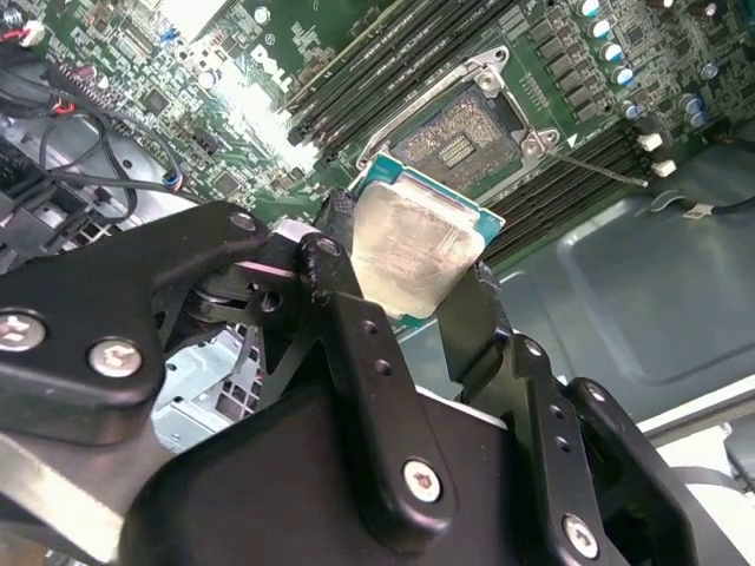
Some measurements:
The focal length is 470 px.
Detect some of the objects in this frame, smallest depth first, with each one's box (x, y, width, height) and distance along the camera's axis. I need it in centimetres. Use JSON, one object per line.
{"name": "black cable", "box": [4, 175, 42, 23], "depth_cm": 22.1}
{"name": "blue silver capacitor", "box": [585, 19, 26, 20], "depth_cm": 22.8}
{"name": "black cable", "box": [11, 178, 47, 35], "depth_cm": 22.9}
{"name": "blue silver capacitor", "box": [599, 42, 25, 20], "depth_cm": 23.4}
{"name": "black RAM slot", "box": [311, 0, 168, 137], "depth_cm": 23.6}
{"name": "black cable", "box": [711, 197, 44, 19], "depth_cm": 23.8}
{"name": "blue silver capacitor", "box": [611, 66, 22, 20], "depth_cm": 24.0}
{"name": "black RAM slot", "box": [289, 0, 169, 139], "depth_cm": 24.6}
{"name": "blue silver capacitor", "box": [680, 93, 24, 23], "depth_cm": 24.8}
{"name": "blue silver capacitor", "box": [621, 100, 21, 20], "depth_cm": 25.1}
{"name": "blue silver capacitor", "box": [687, 111, 21, 18], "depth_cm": 25.3}
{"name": "black RAM slot", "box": [321, 0, 191, 163], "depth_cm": 26.2}
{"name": "green computer motherboard", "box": [14, 0, 741, 222], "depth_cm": 26.2}
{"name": "black cable", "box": [39, 111, 99, 114], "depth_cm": 26.9}
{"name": "black RAM slot", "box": [482, 123, 167, 141], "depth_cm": 29.2}

